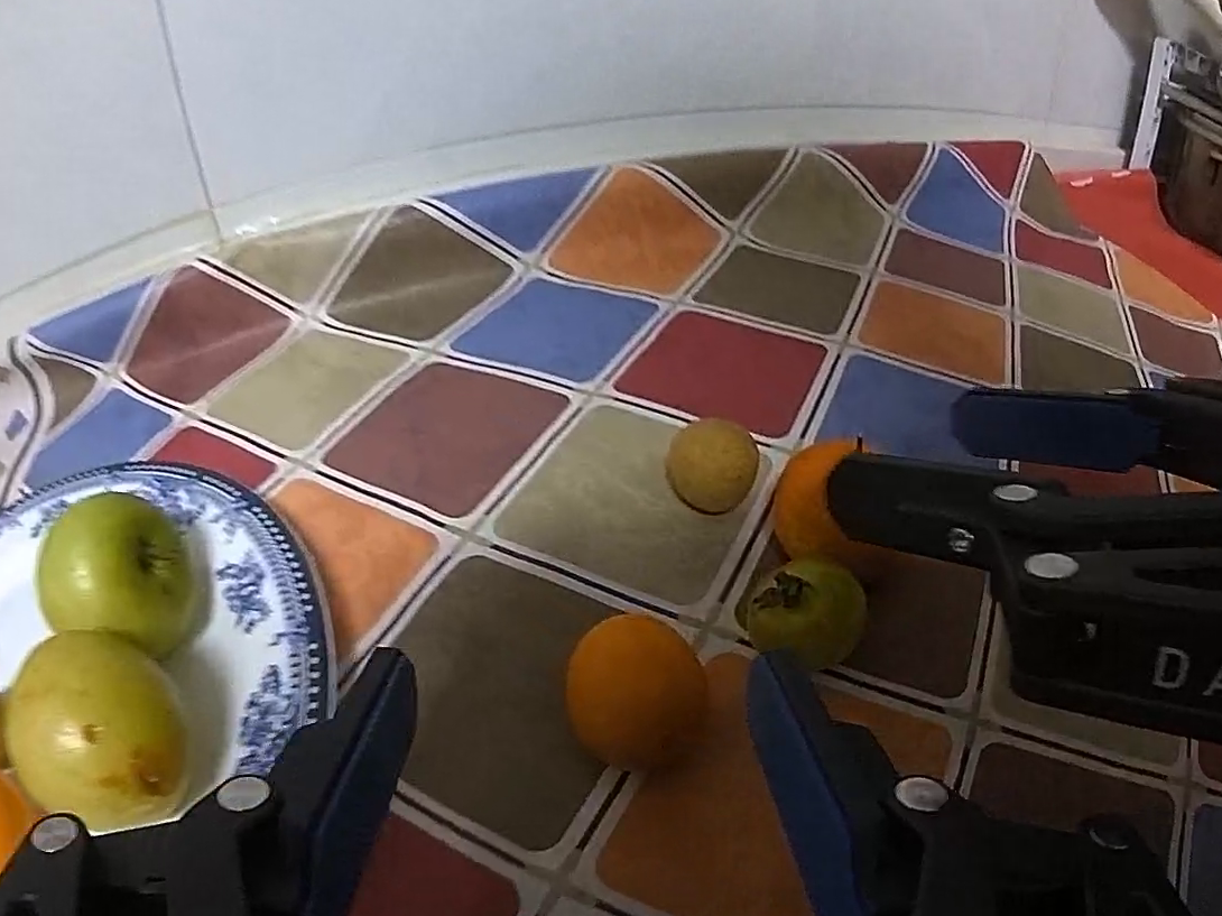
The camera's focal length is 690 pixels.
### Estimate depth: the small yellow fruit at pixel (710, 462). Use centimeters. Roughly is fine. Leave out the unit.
20

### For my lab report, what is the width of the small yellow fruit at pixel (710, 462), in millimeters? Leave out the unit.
27

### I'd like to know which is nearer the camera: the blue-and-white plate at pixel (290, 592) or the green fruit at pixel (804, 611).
green fruit

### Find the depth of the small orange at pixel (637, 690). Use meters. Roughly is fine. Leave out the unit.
0.14

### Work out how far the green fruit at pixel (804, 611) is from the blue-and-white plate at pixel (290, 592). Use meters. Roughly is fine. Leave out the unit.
0.13

